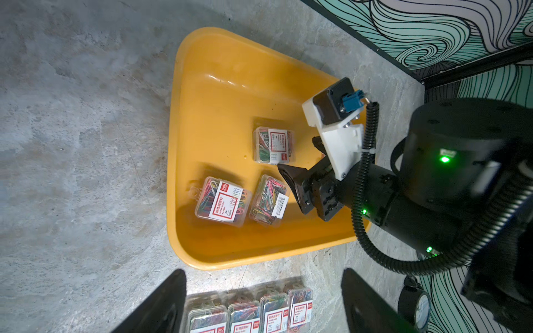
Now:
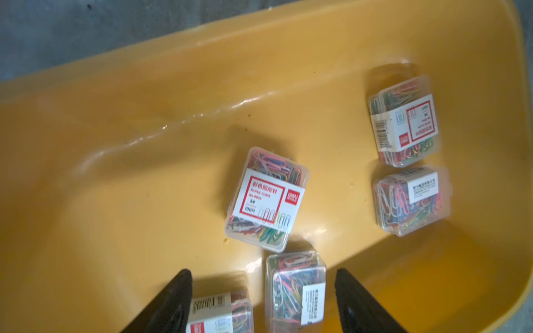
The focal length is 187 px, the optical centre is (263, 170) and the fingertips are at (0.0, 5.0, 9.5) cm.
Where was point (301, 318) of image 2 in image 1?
[272, 212]
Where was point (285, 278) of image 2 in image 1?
[271, 185]
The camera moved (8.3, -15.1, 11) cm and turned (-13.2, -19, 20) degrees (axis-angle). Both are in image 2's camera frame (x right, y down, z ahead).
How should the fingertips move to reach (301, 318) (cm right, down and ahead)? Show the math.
Match in image 1: (272, 212)
Lens distortion: small
Without the rotation = (272, 212) rotated by (13.2, 19, -20) degrees = (343, 153)
Parallax in y = 153 - 318 = -165 px
Pixels from centre = 153 - 170 = -17 px
Depth = (focal length * move down - pixels from centre * move ahead) / parallax = (187 * (-15.1) - (-17) * 11) / (-165) = (-2823.7 - (-187)) / (-165) = -2636.7 / (-165) = 16.0 cm
Right of the camera ~ 3.3 cm
Down from the camera ~ 11.9 cm
From the fingertips = (right, down, depth) - fingertips = (3.3, 11.9, 16.0) - (0.0, 5.0, 9.5) = (3.3, 6.9, 6.5) cm
Would closing now pinch that exact spot? no
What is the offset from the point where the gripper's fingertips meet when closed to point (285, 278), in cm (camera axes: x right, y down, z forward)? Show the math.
Match in image 1: (271, 185)
Lens distortion: small
Without the rotation = (271, 185) rotated by (13.2, 19, -20) degrees = (333, 126)
Parallax in y = 126 - 278 = -152 px
Pixels from centre = 126 - 170 = -44 px
Depth = (focal length * move down - pixels from centre * move ahead) / parallax = (187 * (-15.1) - (-44) * 11) / (-152) = (-2823.7 - (-484)) / (-152) = -2339.7 / (-152) = 15.4 cm
Right of the camera ~ 1.9 cm
Down from the camera ~ 8.4 cm
From the fingertips = (right, down, depth) - fingertips = (1.9, 8.4, 15.4) - (0.0, 5.0, 9.5) = (1.9, 3.4, 5.9) cm
Would closing now pinch that exact spot? no
